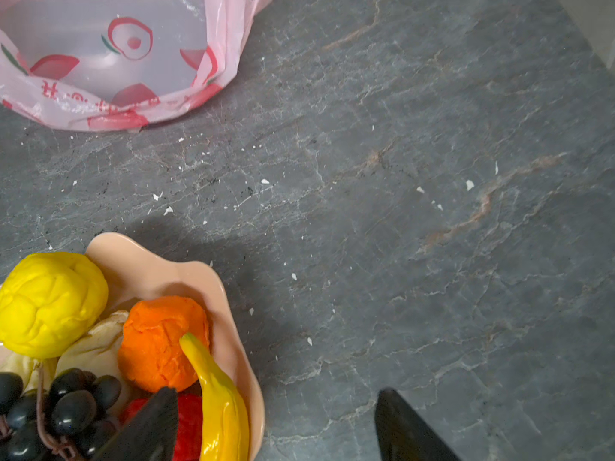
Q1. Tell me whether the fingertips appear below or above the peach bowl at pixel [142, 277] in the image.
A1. Below

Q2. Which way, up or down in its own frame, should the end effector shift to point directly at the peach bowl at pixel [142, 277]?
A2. Down

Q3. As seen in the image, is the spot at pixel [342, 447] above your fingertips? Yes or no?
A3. No

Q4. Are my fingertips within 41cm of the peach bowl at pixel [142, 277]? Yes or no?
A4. Yes

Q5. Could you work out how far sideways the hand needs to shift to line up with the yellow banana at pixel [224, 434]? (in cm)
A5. Left 2.8cm

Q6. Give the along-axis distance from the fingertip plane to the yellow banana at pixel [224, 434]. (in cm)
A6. 3.9cm

